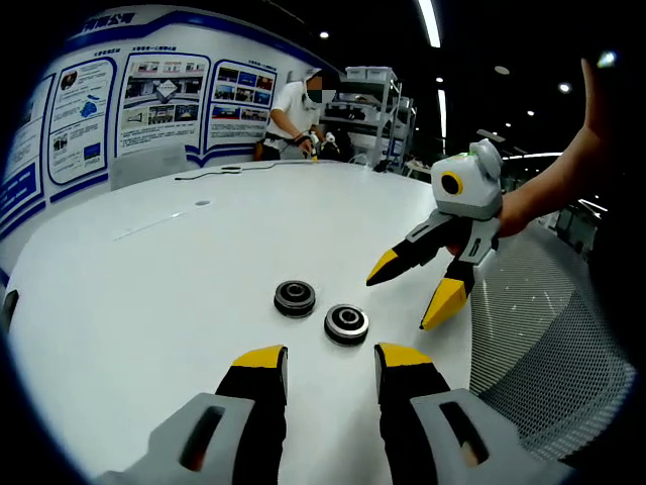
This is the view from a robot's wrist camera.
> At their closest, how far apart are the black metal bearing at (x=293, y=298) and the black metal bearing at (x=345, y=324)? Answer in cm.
1.9
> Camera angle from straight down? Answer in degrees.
63
